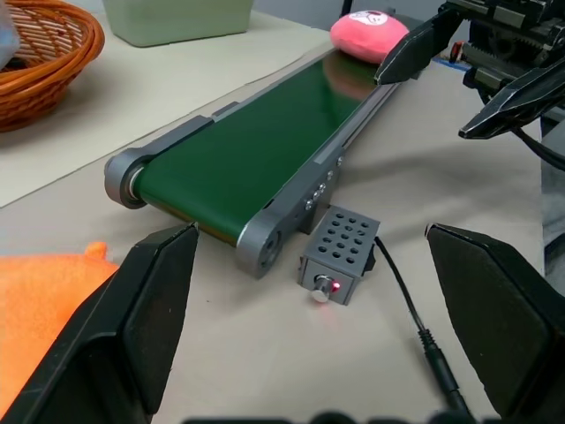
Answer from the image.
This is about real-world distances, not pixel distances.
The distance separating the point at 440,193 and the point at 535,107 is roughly 0.169 meters.
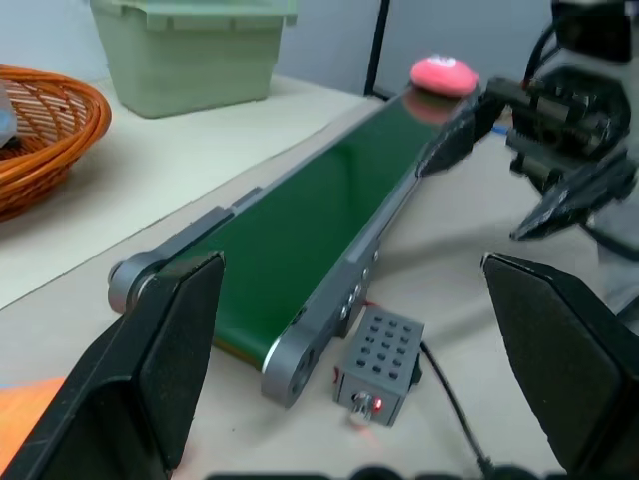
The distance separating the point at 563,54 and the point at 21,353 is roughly 0.343 meters.
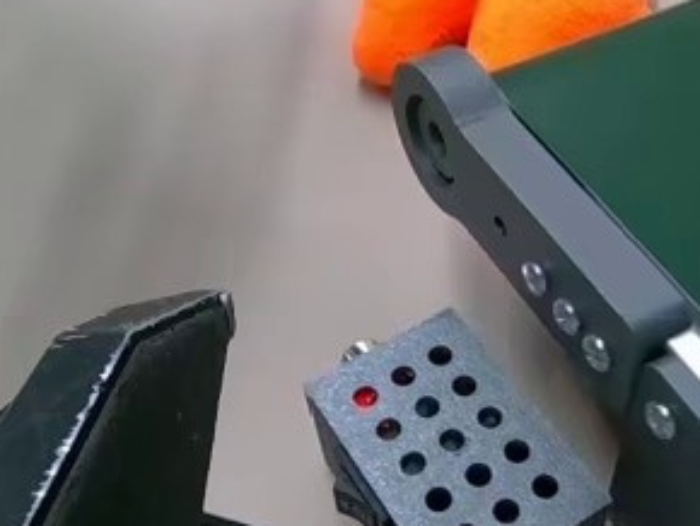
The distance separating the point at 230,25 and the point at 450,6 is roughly 0.084 meters.
